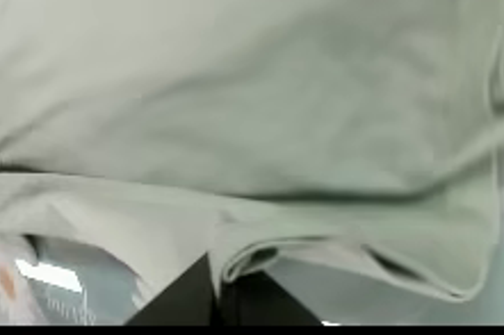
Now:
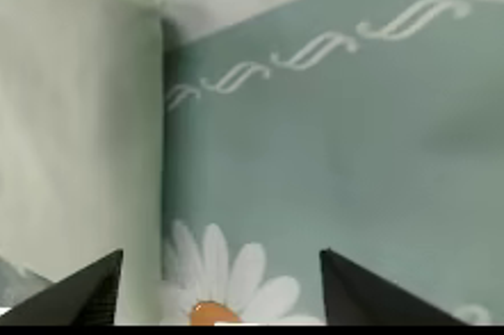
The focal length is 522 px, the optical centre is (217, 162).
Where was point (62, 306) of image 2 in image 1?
on the gripper
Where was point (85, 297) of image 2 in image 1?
on the gripper
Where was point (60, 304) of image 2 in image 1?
on the gripper
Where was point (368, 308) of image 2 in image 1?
on the gripper
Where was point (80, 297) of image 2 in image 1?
on the gripper
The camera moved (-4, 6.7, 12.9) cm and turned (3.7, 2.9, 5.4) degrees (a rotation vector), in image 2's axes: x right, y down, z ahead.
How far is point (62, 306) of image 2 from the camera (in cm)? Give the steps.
Match in image 1: it moves with the camera, so can't triangulate
Estimated depth ≈ 14.2 cm
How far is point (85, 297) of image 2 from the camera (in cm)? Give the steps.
Match in image 1: it moves with the camera, so can't triangulate
Estimated depth ≈ 15.1 cm
